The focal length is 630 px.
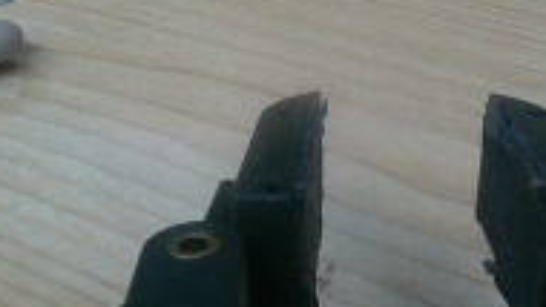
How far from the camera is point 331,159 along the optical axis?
0.164 meters

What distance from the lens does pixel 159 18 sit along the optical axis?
0.200 meters

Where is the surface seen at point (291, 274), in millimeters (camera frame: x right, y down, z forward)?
(2, 15, 77)

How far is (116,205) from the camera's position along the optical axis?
0.160 meters

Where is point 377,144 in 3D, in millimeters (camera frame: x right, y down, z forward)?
(28, -2, 166)

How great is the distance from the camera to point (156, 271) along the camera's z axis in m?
0.069

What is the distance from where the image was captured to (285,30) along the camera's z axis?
0.194 meters

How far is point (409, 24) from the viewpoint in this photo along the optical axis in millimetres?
192

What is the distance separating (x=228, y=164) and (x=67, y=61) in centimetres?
6.3

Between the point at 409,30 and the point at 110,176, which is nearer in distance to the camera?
the point at 110,176

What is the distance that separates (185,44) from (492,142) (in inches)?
4.78

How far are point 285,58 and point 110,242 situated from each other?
0.072m

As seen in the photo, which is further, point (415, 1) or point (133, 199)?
point (415, 1)

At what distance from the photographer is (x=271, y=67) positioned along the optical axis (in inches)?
7.25

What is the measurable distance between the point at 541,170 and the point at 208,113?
0.371 feet

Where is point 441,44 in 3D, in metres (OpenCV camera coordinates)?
(0.052, -0.034, 0.186)

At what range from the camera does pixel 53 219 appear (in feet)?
0.522

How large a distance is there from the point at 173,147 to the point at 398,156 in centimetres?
5.9

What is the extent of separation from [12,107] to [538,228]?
0.151m

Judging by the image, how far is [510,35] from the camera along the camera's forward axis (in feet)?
0.612

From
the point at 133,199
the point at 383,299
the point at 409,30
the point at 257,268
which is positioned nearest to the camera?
the point at 257,268

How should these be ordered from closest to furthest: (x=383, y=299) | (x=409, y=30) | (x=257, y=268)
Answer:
(x=257, y=268) → (x=383, y=299) → (x=409, y=30)

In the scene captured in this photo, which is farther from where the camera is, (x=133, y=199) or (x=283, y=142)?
(x=133, y=199)
